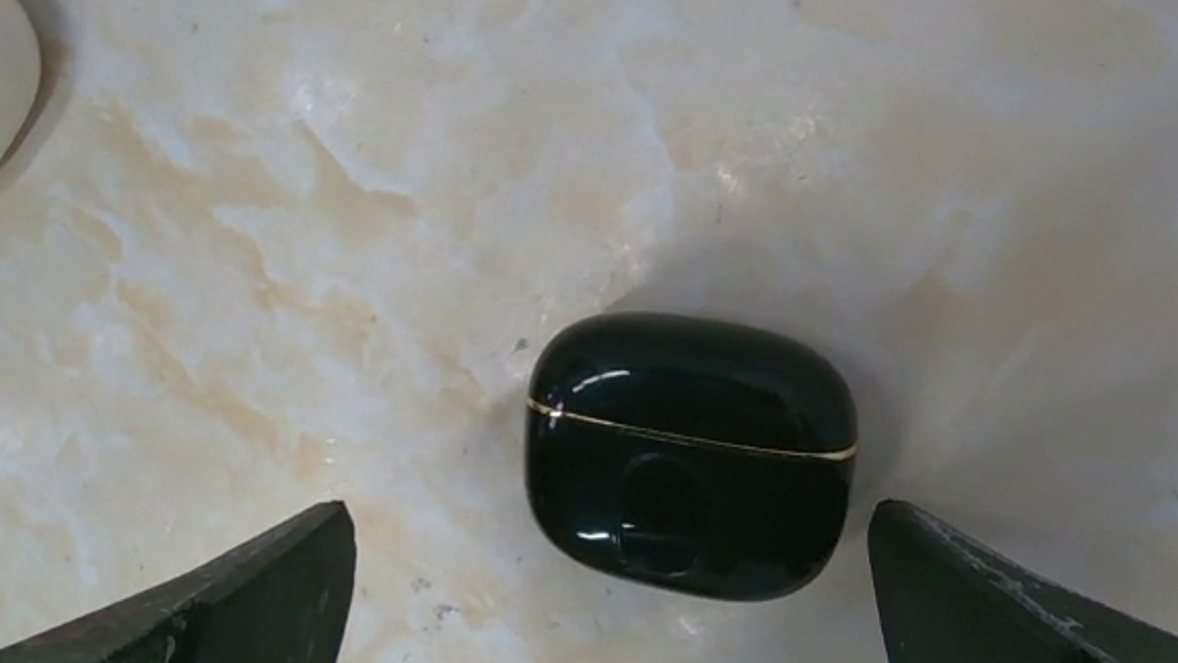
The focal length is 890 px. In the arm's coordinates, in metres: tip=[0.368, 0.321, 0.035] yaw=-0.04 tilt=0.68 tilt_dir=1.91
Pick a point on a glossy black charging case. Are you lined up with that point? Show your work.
Glossy black charging case: pixel (690, 425)
Where the gripper would land if it went straight down: (611, 522)
Error right in the picture ~ 0.014 m
Error up in the picture ~ 0.020 m
Picture right, in the arm's axes = (cos(yaw), sin(yaw)) = (cos(-0.04), sin(-0.04)) = (0.999, -0.040)
Picture up, in the arm's axes = (-sin(yaw), cos(yaw)) = (0.040, 0.999)
Move = error right * picture right + error up * picture up = 0.014 * (0.999, -0.040) + 0.020 * (0.040, 0.999) = (0.015, 0.019) m
New position = tip + move = (0.368, 0.321) + (0.015, 0.019) = (0.383, 0.340) m
Distance to move = sqrt(0.015**2 + 0.019**2) = 0.024 m
Lined up (within 0.02 m)? 0.024 >= 0.02, so no
